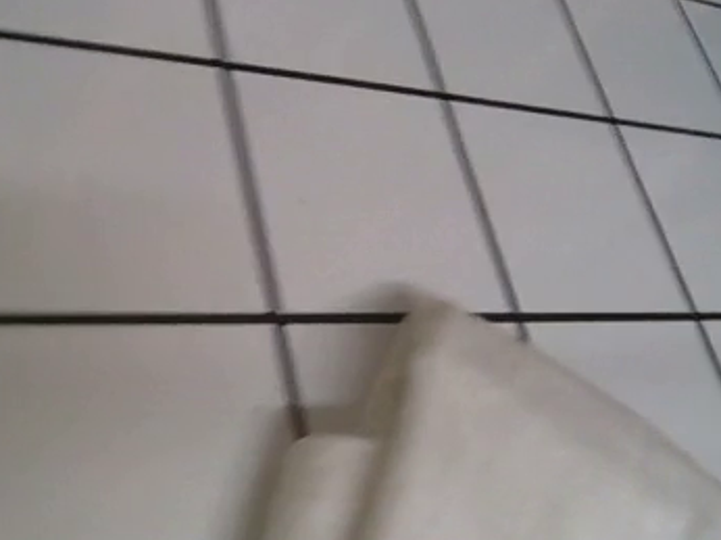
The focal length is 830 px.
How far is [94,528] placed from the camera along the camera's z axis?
0.651 feet

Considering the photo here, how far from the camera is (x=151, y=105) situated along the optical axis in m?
0.269

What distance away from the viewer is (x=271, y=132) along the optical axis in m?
0.292

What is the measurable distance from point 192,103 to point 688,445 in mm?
223

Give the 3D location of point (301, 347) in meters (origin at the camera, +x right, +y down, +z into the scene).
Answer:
(-0.019, 0.024, 0.256)

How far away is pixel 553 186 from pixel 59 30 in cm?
20.7

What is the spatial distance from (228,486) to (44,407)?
2.14 inches

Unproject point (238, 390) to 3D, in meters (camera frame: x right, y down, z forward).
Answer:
(-0.036, 0.035, 0.238)

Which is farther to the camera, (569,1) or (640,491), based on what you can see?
(569,1)

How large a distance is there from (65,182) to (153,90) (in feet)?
0.169

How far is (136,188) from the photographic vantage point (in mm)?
251

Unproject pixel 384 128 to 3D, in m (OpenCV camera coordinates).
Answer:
(0.008, -0.054, 0.322)

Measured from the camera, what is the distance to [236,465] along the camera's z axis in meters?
0.227

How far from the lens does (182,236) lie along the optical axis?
25.2 centimetres

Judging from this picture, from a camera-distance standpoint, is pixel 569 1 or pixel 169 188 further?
pixel 569 1

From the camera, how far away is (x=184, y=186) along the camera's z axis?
0.261m

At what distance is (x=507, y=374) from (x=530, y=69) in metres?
0.183

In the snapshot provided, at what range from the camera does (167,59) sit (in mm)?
283

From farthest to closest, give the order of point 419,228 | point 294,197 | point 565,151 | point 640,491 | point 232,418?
point 565,151, point 419,228, point 294,197, point 640,491, point 232,418

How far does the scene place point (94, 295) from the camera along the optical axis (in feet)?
0.747

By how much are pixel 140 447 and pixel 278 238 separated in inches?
3.41

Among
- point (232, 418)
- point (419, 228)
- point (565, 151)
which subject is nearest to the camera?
point (232, 418)

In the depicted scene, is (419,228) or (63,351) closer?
(63,351)
